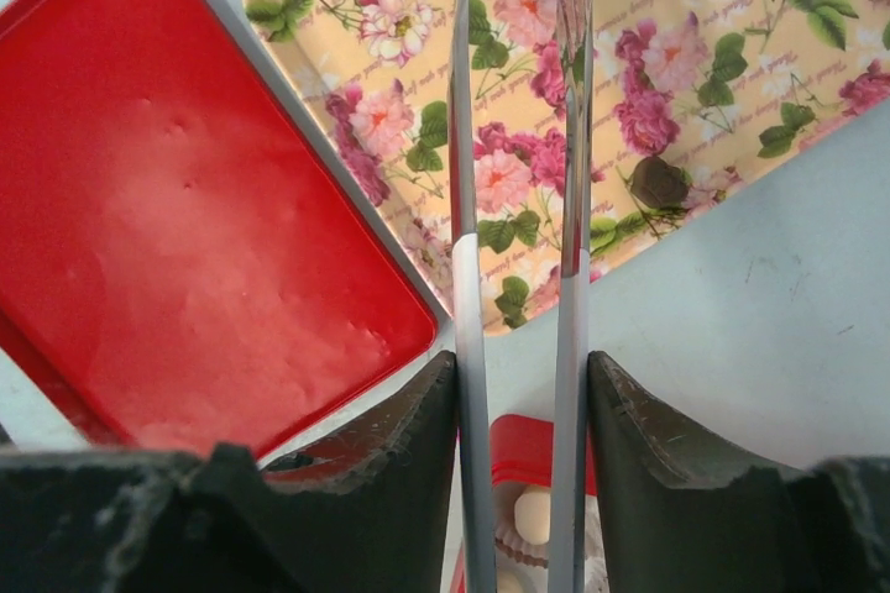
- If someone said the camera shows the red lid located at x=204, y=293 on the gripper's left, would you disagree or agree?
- Agree.
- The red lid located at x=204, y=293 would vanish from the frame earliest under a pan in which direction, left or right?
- Right.
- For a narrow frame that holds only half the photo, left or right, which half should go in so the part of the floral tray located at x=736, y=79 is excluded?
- Left.
